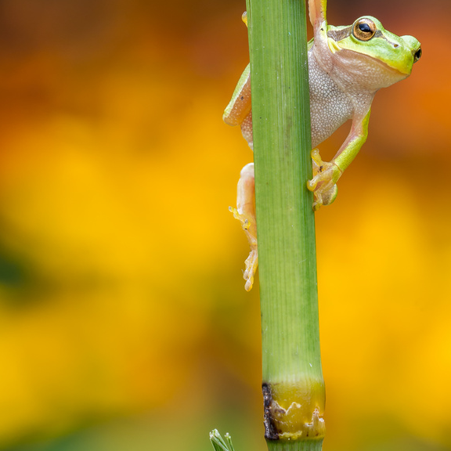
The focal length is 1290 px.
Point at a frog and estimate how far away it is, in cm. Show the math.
Location: (330, 91)
Opposite edges: (248, 289), (362, 15)
Apparent span = √((362 − 248)² + (289 − 15)²) = 297 px
Actual span ≈ 4.1 cm
Distance = focal length × actual span ÷ apparent span = 1290 × 4.1 ÷ 297 = 17.8 cm
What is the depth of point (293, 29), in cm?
14.8
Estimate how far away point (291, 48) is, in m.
0.147
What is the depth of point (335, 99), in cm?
17.9
